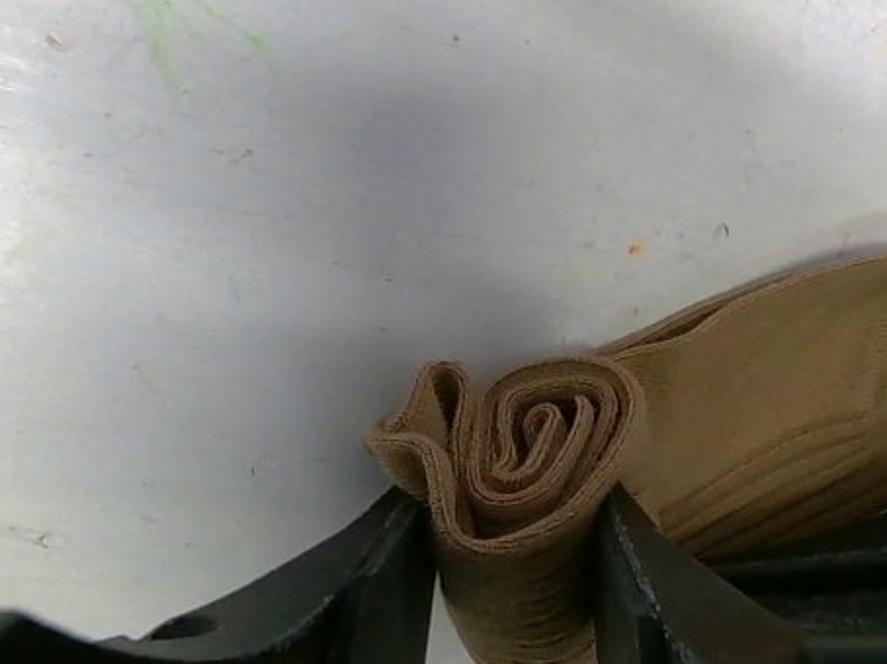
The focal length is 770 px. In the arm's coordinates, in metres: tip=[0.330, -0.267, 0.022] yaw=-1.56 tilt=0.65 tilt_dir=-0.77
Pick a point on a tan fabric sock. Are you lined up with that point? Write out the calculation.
Tan fabric sock: pixel (786, 409)
Spot straight below the gripper: (515, 490)
Gap right in the picture ~ 0.073 m
Gap up in the picture ~ 0.000 m
Picture right, in the arm's axes = (cos(yaw), sin(yaw)) = (cos(-1.56), sin(-1.56)) = (0.011, -1.000)
Picture up, in the arm's axes = (-sin(yaw), cos(yaw)) = (1.000, 0.011)
Move = gap right * picture right + gap up * picture up = 0.073 * (0.011, -1.000) + 0.000 * (1.000, 0.011) = (0.001, -0.073) m
Target = tip + move = (0.330, -0.267) + (0.001, -0.073) = (0.331, -0.340) m
Length of the move = sqrt(0.001**2 + (-0.073)**2) = 0.073 m
Lined up (within 0.02 m)? 0.073 >= 0.02, so no
